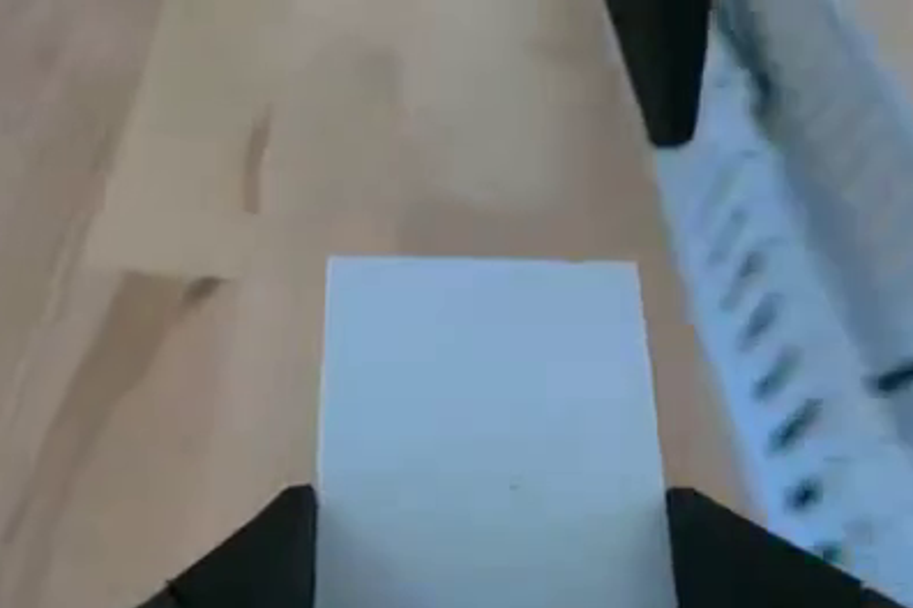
Mirror this picture across its vertical midline: is the thin black strip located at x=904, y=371 now right or left of centre? -> Left.
Which side should I shove the thin black strip from, right or left, so it slides out of the frame across the more distant side edge? -> Right.
